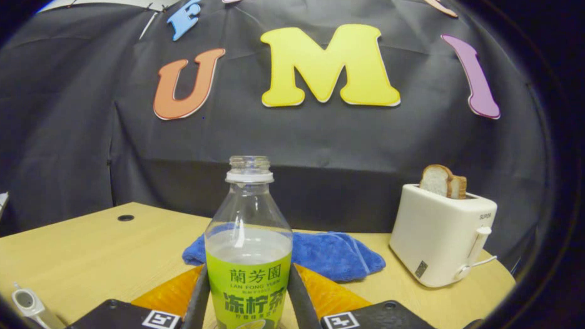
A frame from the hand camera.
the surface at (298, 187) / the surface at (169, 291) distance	16.6 inches
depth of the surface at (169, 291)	3.0 inches
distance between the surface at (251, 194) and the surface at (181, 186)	22.5 inches
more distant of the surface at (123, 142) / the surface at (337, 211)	the surface at (123, 142)
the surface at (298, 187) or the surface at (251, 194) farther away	the surface at (298, 187)
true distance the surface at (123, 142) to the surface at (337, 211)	36.4 inches
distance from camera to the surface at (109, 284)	6.2 inches
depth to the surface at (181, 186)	22.9 inches
